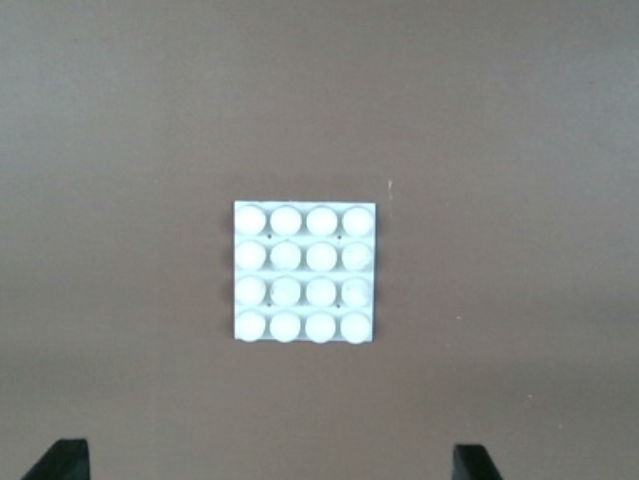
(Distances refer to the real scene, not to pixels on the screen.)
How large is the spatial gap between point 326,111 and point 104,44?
8.11 inches

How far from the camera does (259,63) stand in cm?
54.4

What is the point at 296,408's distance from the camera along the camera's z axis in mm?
584

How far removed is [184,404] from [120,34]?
343 mm

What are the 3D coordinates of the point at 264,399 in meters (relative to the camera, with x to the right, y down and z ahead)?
(-0.052, 0.149, 0.583)

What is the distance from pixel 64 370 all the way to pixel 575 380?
479 millimetres

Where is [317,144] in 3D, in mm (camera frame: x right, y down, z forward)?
(-2, -85, 552)

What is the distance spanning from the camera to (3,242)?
56.8cm

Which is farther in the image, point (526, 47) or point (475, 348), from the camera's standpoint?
point (475, 348)

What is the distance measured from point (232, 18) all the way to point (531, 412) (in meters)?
0.450

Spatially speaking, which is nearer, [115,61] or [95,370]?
[115,61]

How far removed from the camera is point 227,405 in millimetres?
584

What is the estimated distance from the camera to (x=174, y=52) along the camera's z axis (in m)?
0.544

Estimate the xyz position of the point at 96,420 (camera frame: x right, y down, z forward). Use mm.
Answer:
(-212, 171, 588)

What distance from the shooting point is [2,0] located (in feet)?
1.773

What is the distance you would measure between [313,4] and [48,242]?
323 millimetres

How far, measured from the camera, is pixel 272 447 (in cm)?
58.9

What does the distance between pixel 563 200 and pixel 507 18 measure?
0.168 meters

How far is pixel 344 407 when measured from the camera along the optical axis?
22.93 inches

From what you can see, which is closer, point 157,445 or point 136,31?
point 136,31

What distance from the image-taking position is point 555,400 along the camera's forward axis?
57.7 cm
